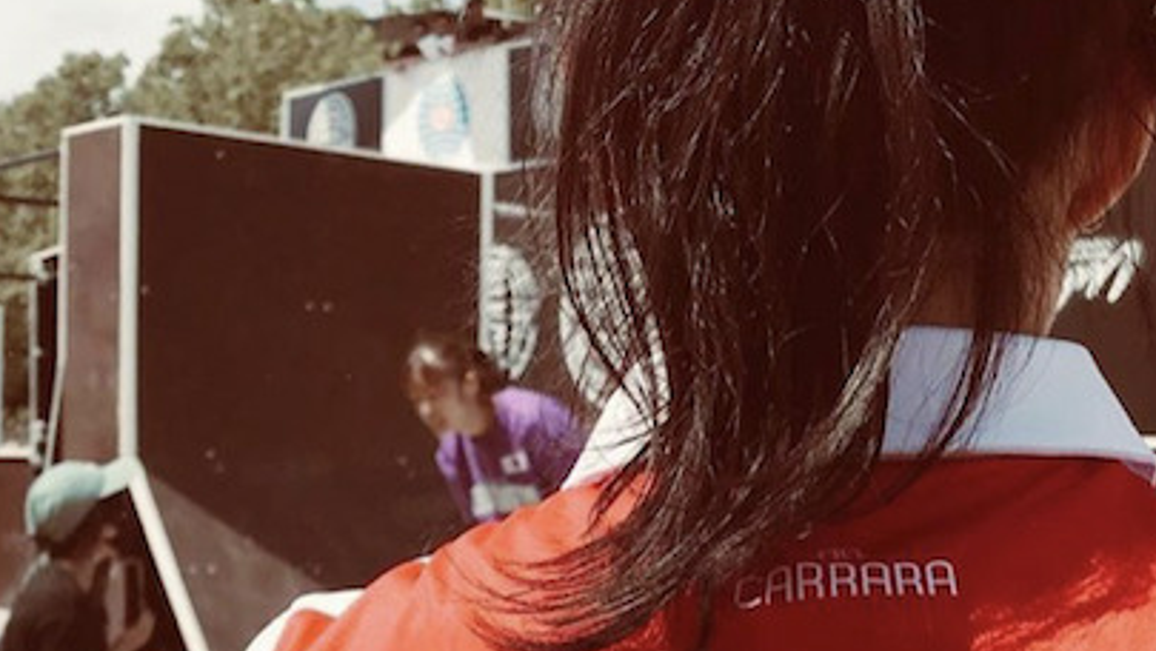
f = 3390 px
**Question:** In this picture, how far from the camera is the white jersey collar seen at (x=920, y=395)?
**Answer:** Its depth is about 116.3 cm.

